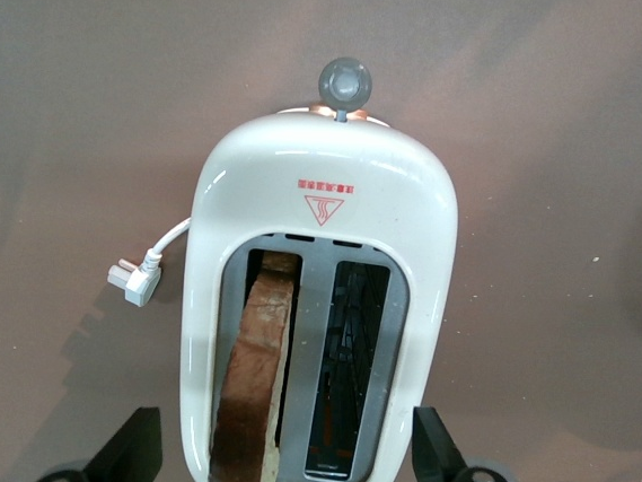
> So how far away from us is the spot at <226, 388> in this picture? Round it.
15 centimeters
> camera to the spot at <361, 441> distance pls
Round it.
23 centimeters
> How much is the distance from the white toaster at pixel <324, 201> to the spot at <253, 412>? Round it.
9 centimeters
